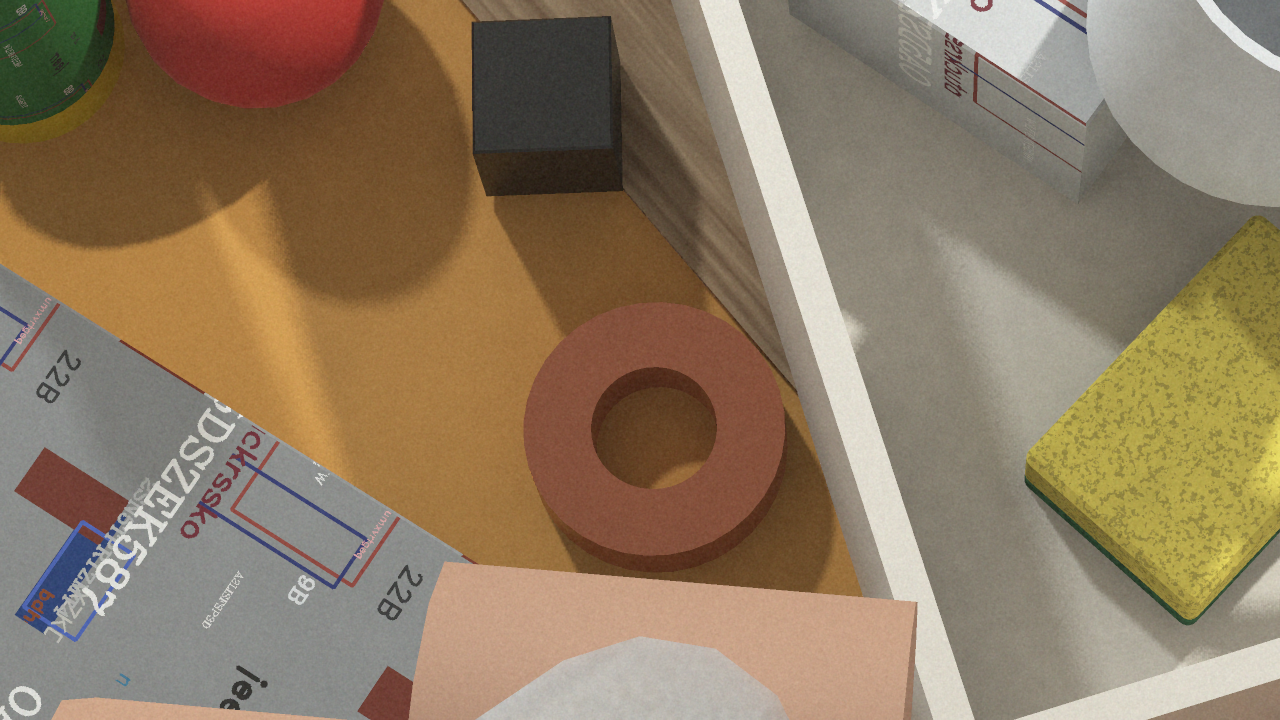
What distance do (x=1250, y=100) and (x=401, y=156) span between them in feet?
0.838

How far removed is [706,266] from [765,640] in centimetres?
27.2

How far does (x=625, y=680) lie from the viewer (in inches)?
28.25

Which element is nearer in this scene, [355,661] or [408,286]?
[355,661]

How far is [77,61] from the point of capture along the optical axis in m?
1.067

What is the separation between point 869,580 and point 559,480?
0.297 ft

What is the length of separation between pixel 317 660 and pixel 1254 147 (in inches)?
10.01

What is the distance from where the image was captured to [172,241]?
3.570 feet

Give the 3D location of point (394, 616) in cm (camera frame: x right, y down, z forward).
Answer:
(-5.9, 6.2, 99.6)

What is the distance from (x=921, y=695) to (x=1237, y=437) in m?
0.137

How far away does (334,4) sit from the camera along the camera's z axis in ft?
3.445

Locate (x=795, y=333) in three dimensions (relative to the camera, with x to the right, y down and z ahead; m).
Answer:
(0.037, -0.006, 0.993)

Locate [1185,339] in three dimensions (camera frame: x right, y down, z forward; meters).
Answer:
(0.137, -0.005, 1.033)

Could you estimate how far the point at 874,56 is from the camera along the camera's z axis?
3.524ft

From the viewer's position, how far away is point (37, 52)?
104.5 cm

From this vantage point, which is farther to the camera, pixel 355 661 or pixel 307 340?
pixel 307 340

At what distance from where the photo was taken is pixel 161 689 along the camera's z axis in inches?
39.18

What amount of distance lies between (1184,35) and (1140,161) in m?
0.145

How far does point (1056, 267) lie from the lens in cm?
106.7

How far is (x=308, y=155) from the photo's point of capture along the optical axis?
109.2 cm
